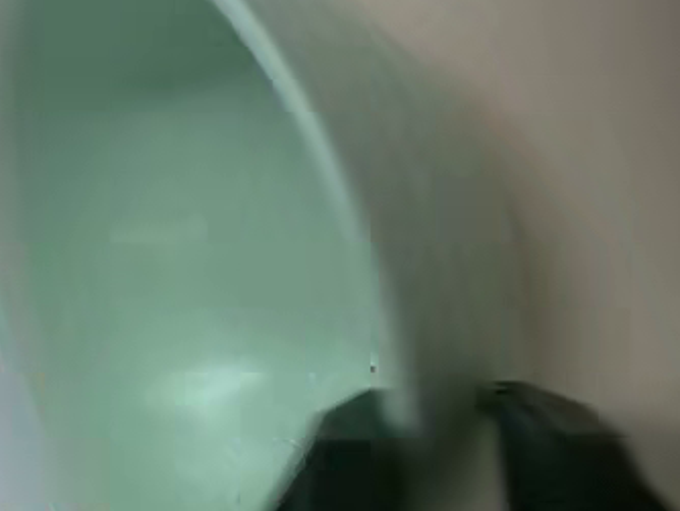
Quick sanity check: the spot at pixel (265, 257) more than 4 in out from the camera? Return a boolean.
True
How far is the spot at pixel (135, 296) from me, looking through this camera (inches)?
Its depth is about 7 in.
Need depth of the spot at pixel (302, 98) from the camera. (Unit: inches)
Depth: 3 in.
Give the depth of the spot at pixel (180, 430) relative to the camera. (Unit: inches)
Close to 7 in.
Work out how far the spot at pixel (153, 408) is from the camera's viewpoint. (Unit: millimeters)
185 mm.
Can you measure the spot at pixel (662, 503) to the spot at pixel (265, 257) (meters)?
That's roughly 0.11 m.
